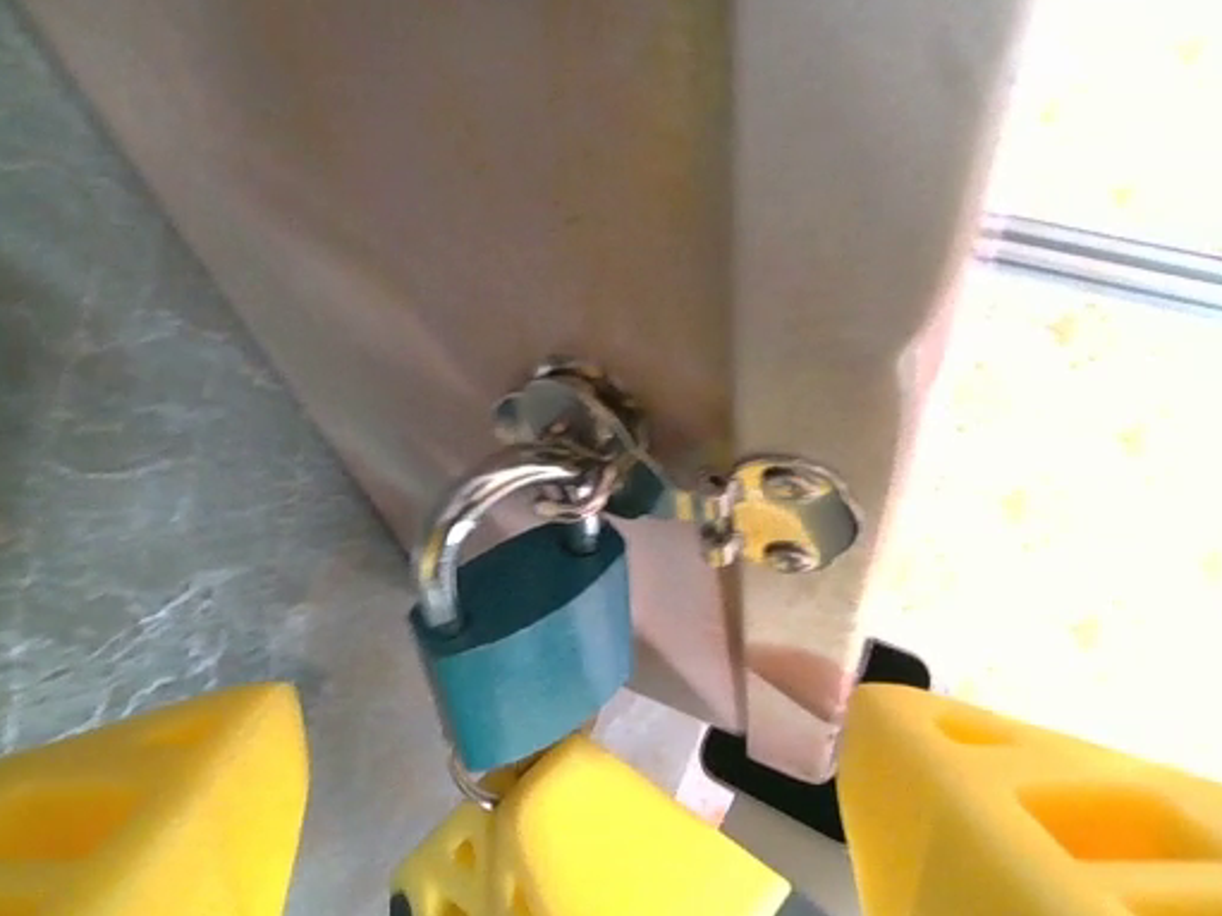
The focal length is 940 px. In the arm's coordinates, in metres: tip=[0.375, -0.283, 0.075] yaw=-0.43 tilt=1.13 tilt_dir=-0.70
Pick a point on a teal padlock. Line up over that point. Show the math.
Teal padlock: pixel (520, 644)
Spot straight below the gripper: (433, 669)
Error right in the image ~ 0.007 m
Error up in the image ~ -0.001 m
Image right, in the arm's axes = (cos(yaw), sin(yaw)) = (cos(-0.43), sin(-0.43)) = (0.909, -0.417)
Image up, in the arm's axes = (-sin(yaw), cos(yaw)) = (0.417, 0.909)
Move = error right * image right + error up * image up = 0.007 * (0.909, -0.417) + (-0.001) * (0.417, 0.909) = (0.006, -0.004) m
Target = tip + move = (0.375, -0.283) + (0.006, -0.004) = (0.381, -0.287) m
Length of the move = sqrt(0.006**2 + (-0.004)**2) = 0.007 m
Lined up to begin with (within 0.02 m)? 0.007 < 0.02, so yes
